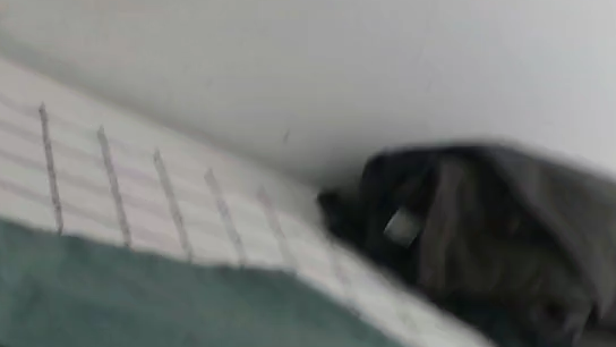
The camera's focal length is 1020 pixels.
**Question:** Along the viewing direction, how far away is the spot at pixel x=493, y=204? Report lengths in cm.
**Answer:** 83.8

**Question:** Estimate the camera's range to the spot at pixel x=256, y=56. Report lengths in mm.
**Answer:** 848

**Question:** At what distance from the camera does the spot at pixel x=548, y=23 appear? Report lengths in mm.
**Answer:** 909

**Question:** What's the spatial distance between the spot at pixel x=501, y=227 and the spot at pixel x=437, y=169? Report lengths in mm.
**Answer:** 69

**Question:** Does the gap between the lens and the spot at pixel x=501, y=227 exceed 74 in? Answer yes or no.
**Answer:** no

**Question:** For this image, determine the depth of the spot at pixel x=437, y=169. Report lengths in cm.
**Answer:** 83.3

